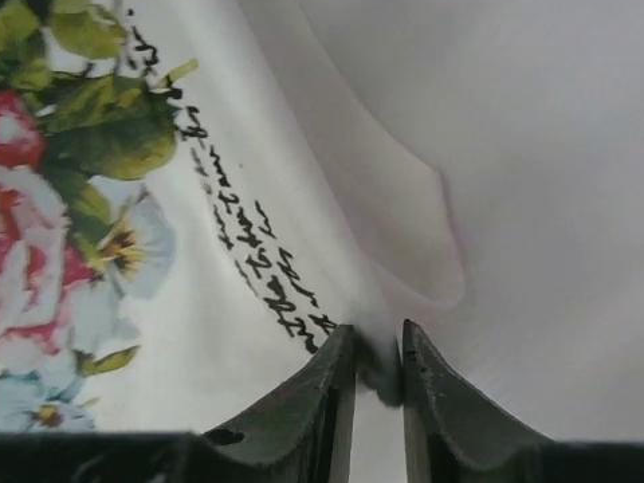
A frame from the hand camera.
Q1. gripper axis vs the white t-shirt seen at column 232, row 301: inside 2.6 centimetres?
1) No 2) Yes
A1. 1) No

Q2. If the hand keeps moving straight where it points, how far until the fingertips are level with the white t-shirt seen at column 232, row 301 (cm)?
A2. 1.6 centimetres.

